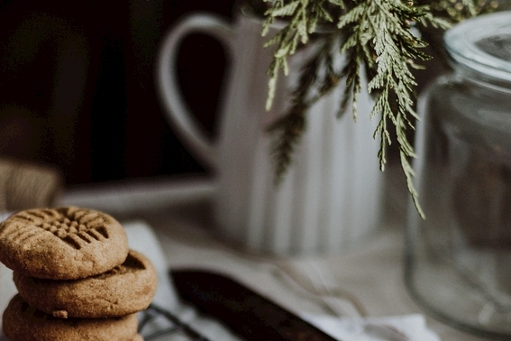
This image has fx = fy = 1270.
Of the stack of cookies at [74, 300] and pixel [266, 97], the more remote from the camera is pixel [266, 97].
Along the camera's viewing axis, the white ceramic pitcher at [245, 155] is 71.0 centimetres out.
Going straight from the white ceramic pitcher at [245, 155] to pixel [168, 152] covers 18.3 centimetres.
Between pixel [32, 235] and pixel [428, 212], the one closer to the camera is pixel [32, 235].
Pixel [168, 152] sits 88.5 centimetres from the camera.
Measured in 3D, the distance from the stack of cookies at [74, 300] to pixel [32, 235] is 3.3 centimetres.
